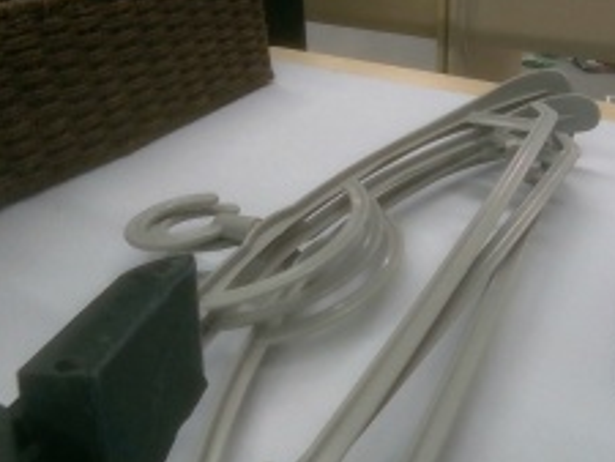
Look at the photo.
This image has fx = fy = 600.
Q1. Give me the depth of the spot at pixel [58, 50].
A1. 0.414 meters

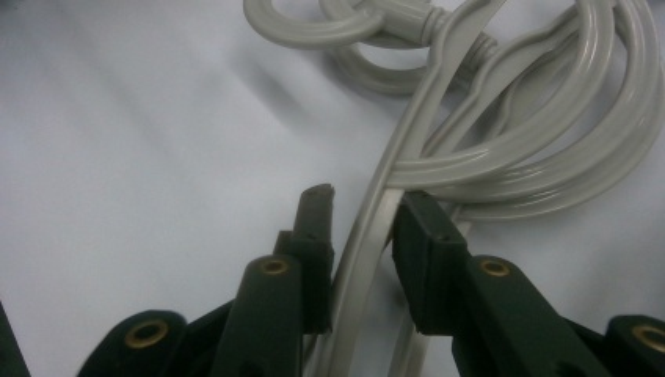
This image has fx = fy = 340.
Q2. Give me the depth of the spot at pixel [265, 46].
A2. 0.169 meters

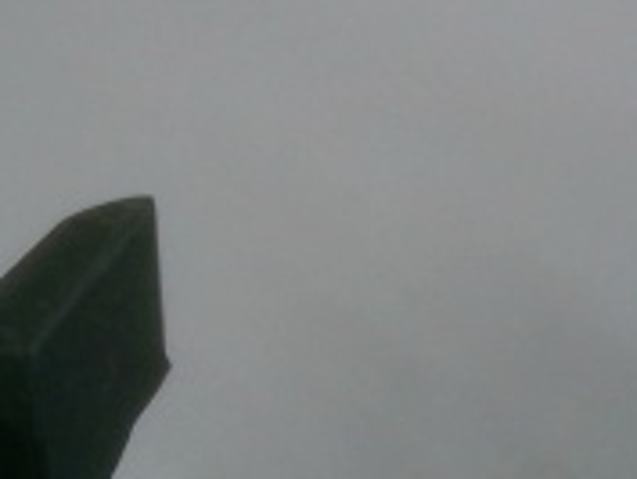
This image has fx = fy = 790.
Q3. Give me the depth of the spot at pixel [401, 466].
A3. 0.195 meters

